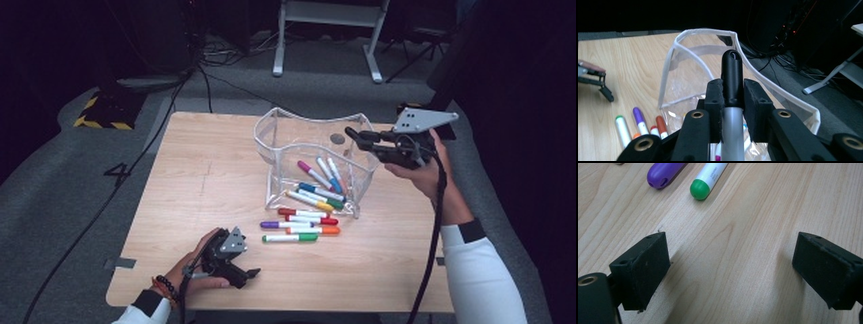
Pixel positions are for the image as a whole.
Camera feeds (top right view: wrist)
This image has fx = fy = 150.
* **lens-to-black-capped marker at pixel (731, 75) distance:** 0.096 metres
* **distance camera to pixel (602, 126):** 0.315 metres
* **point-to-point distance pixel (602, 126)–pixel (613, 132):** 0.029 metres
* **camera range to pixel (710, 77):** 0.219 metres
